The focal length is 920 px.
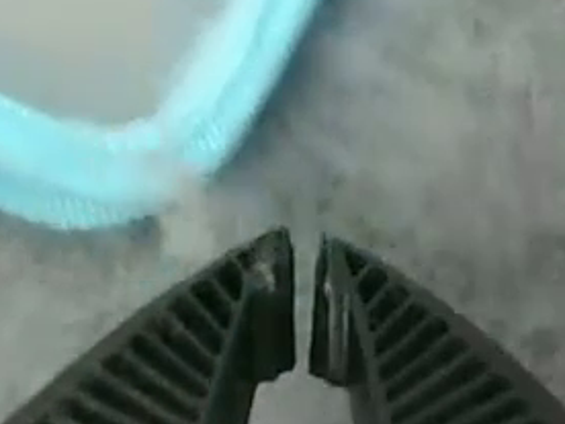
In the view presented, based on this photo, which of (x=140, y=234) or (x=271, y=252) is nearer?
(x=271, y=252)

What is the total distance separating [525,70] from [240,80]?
0.191ft

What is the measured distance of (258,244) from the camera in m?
0.13

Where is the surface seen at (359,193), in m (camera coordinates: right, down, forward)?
(0.014, -0.003, 0.172)

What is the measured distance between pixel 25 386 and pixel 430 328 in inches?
3.09

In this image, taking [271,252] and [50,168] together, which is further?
[50,168]

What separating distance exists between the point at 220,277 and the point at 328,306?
0.01m

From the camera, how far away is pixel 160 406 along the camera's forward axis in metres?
0.10

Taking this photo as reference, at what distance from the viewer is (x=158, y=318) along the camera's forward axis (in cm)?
11.4

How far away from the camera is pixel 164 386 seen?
103mm

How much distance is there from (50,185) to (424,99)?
0.07 meters

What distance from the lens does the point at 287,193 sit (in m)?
0.17

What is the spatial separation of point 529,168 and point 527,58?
2.3 centimetres

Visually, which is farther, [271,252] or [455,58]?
[455,58]

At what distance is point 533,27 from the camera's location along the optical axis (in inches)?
7.19

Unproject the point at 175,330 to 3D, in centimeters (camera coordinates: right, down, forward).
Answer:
(-1.2, 1.4, 11.2)

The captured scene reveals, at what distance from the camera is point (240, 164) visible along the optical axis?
0.564 feet

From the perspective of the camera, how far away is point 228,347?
0.11m

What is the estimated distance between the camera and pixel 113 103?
0.17 meters

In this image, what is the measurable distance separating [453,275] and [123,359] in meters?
0.08

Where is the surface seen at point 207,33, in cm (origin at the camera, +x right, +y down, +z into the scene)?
(-1.4, -3.4, 17.7)
